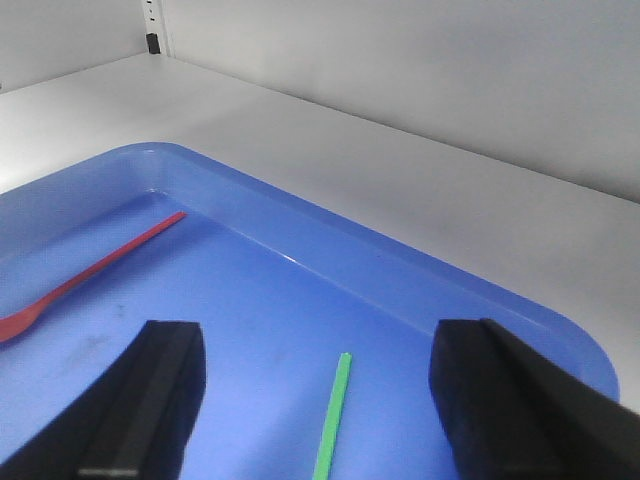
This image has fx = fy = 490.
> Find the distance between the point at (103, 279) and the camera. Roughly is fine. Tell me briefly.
The camera sees the point at (103, 279) at a depth of 11in.
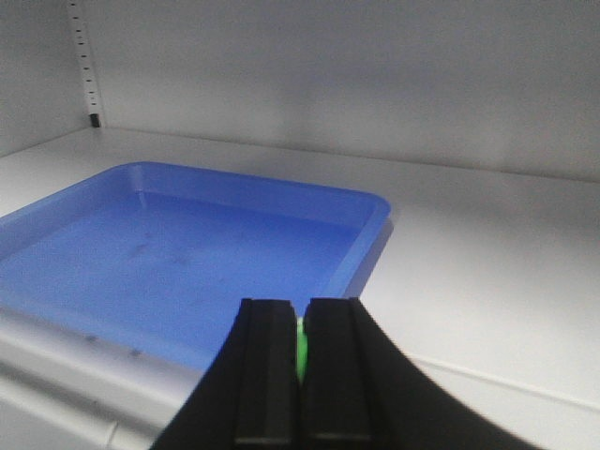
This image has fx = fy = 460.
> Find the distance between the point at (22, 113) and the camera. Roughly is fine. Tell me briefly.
The camera sees the point at (22, 113) at a depth of 27in.
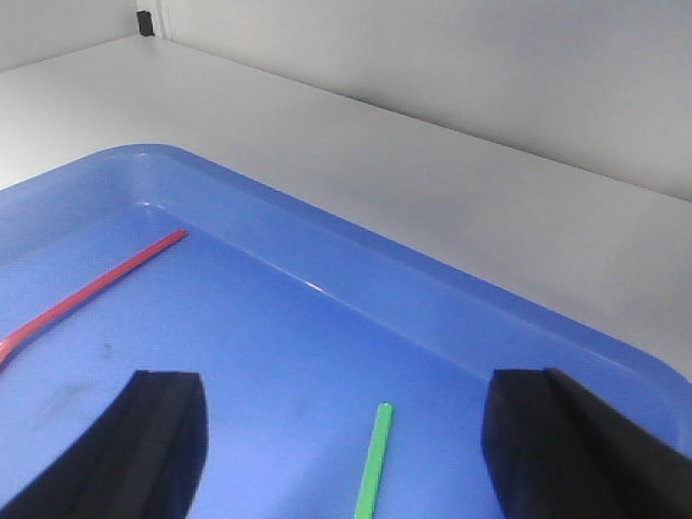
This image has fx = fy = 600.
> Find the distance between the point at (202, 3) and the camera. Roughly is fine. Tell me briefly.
The camera sees the point at (202, 3) at a depth of 22in.
